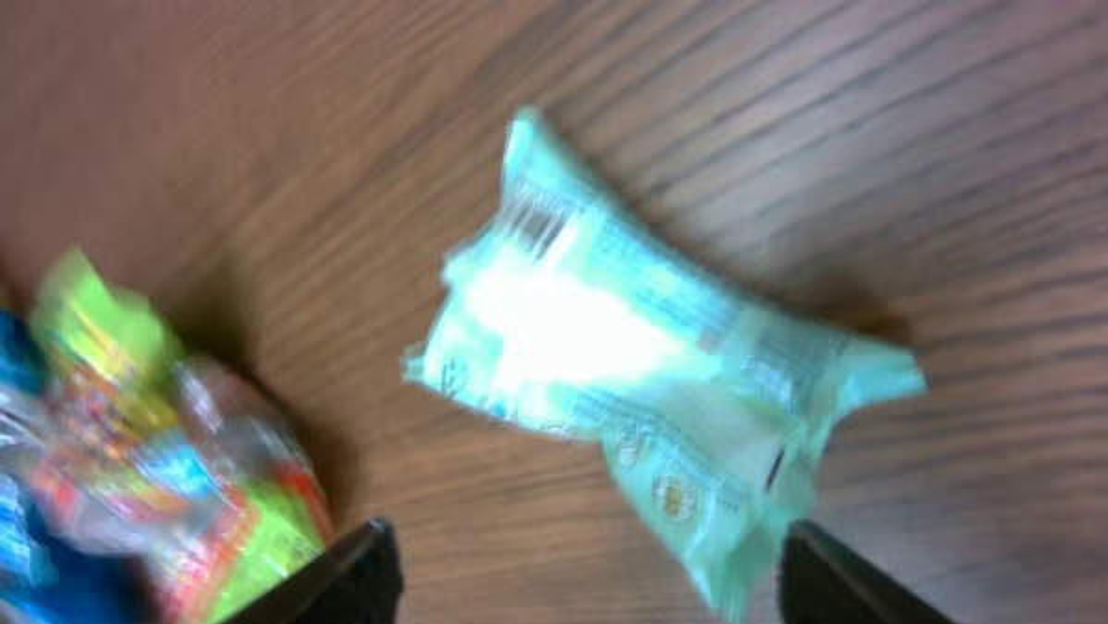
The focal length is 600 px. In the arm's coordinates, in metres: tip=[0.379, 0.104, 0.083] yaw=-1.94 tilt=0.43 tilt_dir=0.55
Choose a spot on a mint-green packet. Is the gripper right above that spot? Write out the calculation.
Mint-green packet: at (598, 343)
Spot straight below the gripper: (663, 438)
Error right in the picture ≈ -0.017 m
Error up in the picture ≈ 0.021 m
Picture right, in the arm's axes = (cos(yaw), sin(yaw)) = (cos(-1.94), sin(-1.94)) = (-0.361, -0.933)
Picture up, in the arm's axes = (-sin(yaw), cos(yaw)) = (0.933, -0.361)
Move = error right × picture right + error up × picture up = -0.017 × (-0.361, -0.933) + 0.021 × (0.933, -0.361) = (0.026, 0.008) m
New position = tip + move = (0.379, 0.104) + (0.026, 0.008) = (0.405, 0.112) m
Distance to move = √(0.026² + 0.008²) = 0.027 m
Lined up (within 0.02 m)? 0.027 ≥ 0.02, so no
